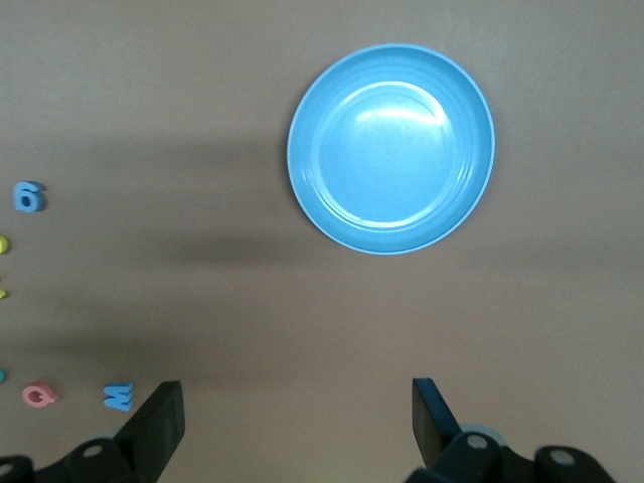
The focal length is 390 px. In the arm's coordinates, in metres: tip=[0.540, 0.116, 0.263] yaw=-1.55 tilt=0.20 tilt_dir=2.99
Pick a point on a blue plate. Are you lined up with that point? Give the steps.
Blue plate: at (390, 148)
Going straight down, the gripper lands at: (319, 229)
Offset right in the picture ≈ 0.072 m
Offset up in the picture ≈ 0.078 m
Picture right, in the arm's axes = (cos(yaw), sin(yaw)) = (cos(-1.55), sin(-1.55)) = (0.021, -1.000)
Picture up, in the arm's axes = (-sin(yaw), cos(yaw)) = (1.000, 0.021)
Move = offset right × picture right + offset up × picture up = 0.072 × (0.021, -1.000) + 0.078 × (1.000, 0.021) = (0.080, -0.070) m
Goal = tip + move = (0.540, 0.116) + (0.080, -0.070) = (0.620, 0.046) m
Length of the move = √(0.080² + (-0.070)²) = 0.106 m
Lined up (within 0.02 m)? 0.106 ≥ 0.02, so no
